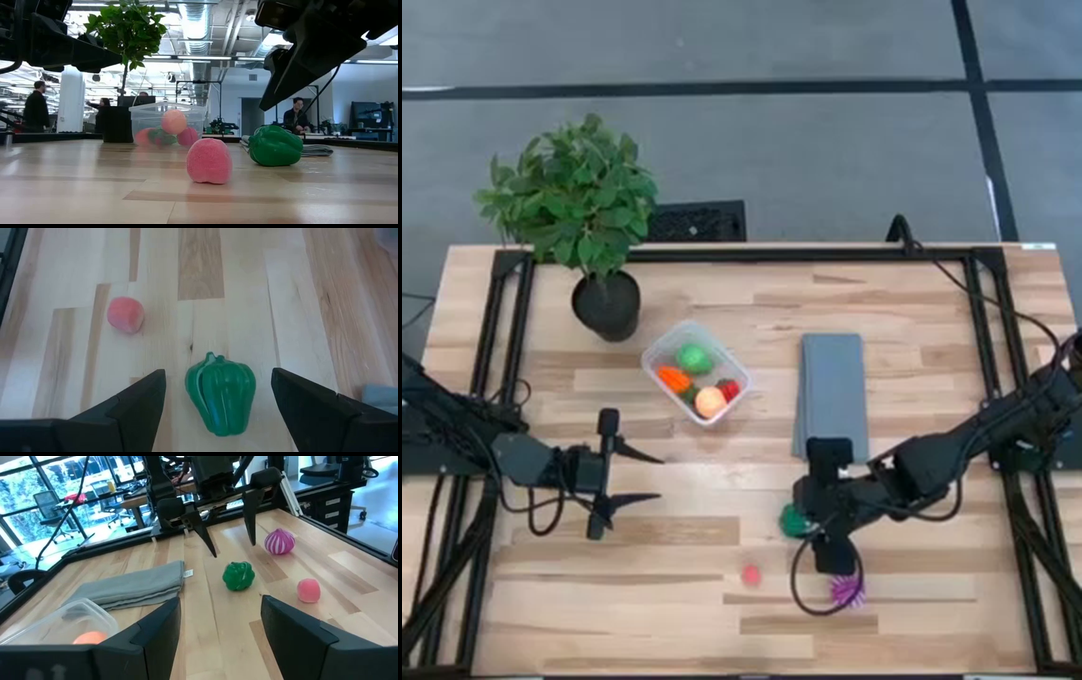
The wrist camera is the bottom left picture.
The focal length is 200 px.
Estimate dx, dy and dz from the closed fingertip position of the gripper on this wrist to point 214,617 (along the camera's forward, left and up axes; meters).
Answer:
(0.188, -0.010, -0.050)

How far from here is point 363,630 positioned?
225 millimetres

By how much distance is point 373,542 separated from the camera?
6.099ft

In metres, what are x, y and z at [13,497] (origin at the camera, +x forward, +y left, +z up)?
(3.420, 3.212, 1.257)

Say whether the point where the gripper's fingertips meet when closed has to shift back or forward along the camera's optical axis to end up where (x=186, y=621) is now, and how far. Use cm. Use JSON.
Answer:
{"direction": "forward", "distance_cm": 19.4}

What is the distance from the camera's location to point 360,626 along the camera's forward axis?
0.753 ft

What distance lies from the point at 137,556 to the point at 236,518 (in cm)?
33.7

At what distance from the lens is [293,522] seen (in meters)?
0.53

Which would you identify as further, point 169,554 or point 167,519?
point 169,554

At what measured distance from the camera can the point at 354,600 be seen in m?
0.26

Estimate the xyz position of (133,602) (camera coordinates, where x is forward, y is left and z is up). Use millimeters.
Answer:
(374, 125, -61)

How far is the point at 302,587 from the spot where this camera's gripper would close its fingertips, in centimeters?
20.8

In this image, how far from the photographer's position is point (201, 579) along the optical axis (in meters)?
0.39

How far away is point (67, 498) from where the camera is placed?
11.523 ft

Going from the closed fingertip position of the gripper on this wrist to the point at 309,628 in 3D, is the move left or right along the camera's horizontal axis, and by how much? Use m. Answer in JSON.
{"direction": "right", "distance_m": 0.027}

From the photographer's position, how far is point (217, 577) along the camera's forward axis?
390 mm

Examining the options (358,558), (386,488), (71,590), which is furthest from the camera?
(386,488)

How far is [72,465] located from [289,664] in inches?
169.89

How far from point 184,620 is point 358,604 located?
0.770ft

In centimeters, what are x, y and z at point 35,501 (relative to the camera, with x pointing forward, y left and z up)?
(347.9, 288.4, 120.6)

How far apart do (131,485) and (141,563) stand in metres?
3.35

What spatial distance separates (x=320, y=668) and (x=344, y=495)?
75.5cm

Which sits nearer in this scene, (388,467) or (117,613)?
(117,613)

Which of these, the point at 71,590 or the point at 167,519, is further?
the point at 71,590

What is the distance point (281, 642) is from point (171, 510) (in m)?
0.26

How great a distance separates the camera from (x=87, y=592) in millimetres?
421

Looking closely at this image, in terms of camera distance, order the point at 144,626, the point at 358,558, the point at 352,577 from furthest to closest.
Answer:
the point at 358,558 > the point at 352,577 > the point at 144,626
